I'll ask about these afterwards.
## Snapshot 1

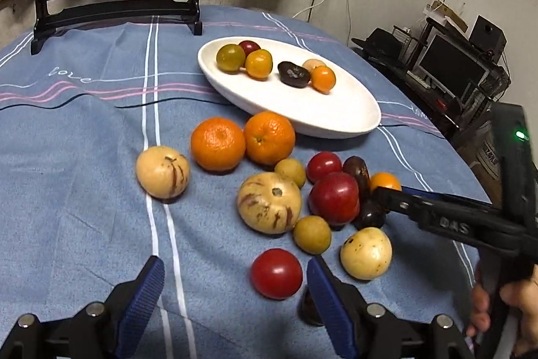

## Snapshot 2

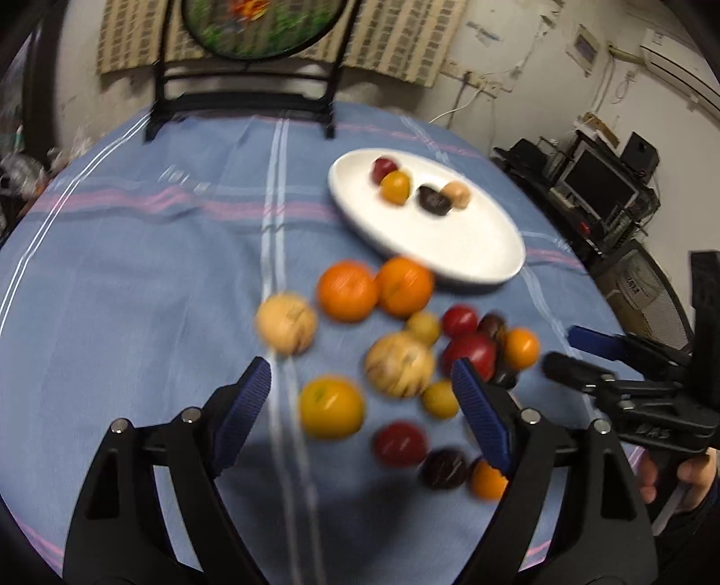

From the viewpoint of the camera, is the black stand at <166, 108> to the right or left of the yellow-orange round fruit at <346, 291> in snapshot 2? Left.
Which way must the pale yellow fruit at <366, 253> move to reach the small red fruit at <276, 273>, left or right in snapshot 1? Left.
